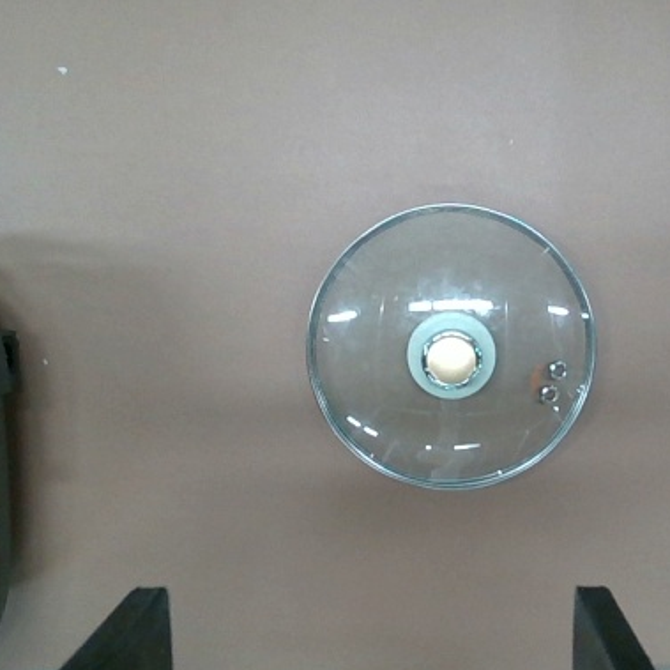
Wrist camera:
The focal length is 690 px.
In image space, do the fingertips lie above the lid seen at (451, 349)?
No

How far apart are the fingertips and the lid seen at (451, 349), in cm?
Approx. 35.6 cm

